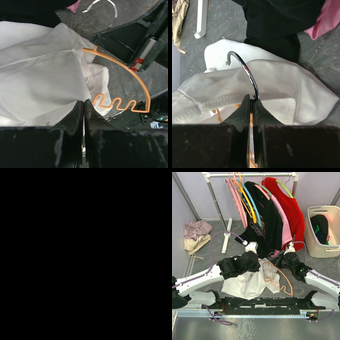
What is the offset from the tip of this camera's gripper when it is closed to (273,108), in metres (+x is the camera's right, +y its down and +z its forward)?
(0.031, 0.020, 0.061)

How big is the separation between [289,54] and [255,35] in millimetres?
81

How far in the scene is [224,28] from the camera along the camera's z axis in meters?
0.39

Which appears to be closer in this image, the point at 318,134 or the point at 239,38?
the point at 318,134

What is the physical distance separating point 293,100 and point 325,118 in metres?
0.06

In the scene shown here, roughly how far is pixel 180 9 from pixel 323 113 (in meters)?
0.63

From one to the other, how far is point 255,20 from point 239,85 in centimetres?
13.5

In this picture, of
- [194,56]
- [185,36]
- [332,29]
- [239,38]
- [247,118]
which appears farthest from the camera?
[185,36]

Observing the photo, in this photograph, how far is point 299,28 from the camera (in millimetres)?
199

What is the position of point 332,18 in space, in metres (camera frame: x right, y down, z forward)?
(0.108, -0.092, 0.192)

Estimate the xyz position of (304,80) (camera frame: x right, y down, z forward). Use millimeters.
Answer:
(73, -6, 206)

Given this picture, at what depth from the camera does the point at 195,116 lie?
0.15 meters

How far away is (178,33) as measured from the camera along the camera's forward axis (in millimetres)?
594

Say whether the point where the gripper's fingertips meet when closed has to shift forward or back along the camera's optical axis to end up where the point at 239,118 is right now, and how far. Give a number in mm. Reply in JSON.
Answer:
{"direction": "back", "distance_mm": 64}

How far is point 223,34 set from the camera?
38.9cm

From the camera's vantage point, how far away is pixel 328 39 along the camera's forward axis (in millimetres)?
208

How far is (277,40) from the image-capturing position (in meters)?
0.25

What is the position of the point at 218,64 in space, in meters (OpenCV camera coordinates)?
(-0.110, -0.057, 0.399)

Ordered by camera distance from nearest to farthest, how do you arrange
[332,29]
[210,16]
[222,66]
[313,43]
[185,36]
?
1. [332,29]
2. [313,43]
3. [222,66]
4. [210,16]
5. [185,36]

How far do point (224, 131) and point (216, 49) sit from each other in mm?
391

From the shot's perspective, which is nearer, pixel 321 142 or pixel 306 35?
pixel 321 142

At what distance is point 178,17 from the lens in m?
0.56

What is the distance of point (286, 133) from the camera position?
3.3 centimetres

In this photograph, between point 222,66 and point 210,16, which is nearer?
point 222,66

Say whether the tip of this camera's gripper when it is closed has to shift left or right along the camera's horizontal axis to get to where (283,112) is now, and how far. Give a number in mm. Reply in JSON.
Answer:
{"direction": "right", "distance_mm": 46}

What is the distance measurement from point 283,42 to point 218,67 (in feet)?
0.73

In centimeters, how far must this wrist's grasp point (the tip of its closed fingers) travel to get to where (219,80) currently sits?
7.7
